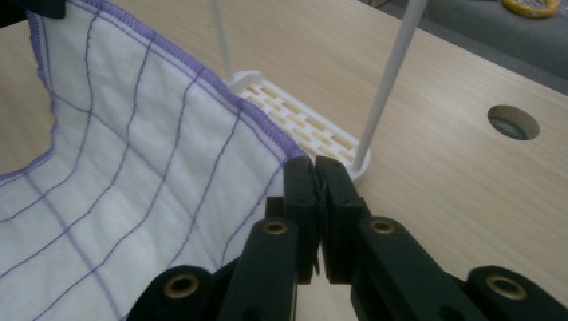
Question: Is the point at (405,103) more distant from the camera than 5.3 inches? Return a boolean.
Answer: True

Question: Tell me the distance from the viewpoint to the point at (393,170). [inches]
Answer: It's 10.4 inches away.

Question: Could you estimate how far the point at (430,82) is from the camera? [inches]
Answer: It's roughly 13.1 inches from the lens.

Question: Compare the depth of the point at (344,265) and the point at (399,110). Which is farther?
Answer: The more distant is the point at (399,110).

